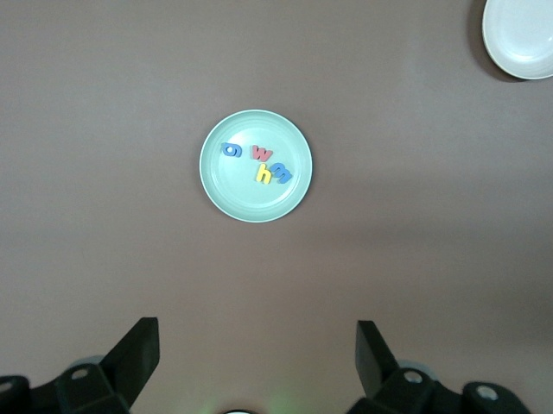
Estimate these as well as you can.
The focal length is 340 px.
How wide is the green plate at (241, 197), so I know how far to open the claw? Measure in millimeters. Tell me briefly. 200 mm, roughly.
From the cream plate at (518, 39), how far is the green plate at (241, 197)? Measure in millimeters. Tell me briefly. About 565 mm apart.
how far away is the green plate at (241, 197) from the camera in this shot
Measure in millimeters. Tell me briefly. Its depth is about 623 mm.
